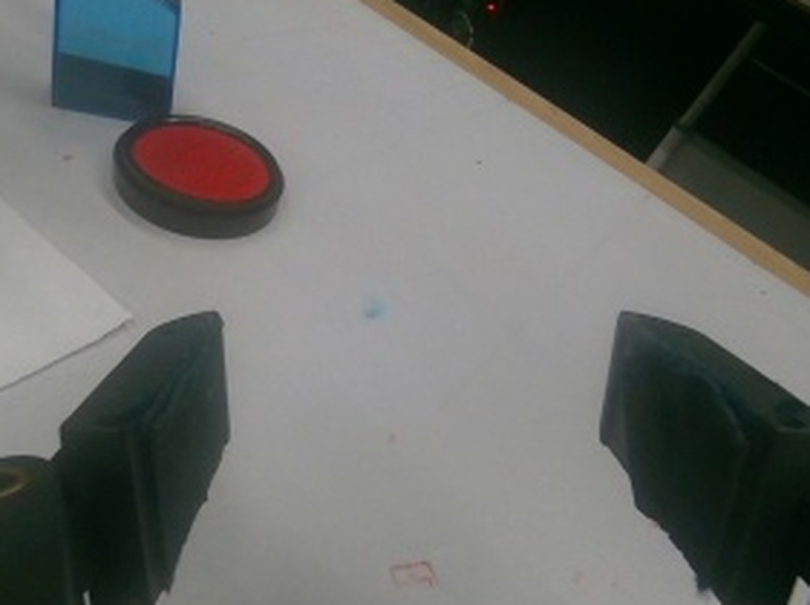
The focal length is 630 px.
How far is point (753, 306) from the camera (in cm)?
35.7
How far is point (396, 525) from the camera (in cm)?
18.8
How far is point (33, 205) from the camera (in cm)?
22.7
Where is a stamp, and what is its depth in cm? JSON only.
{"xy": [116, 53], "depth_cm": 26.2}
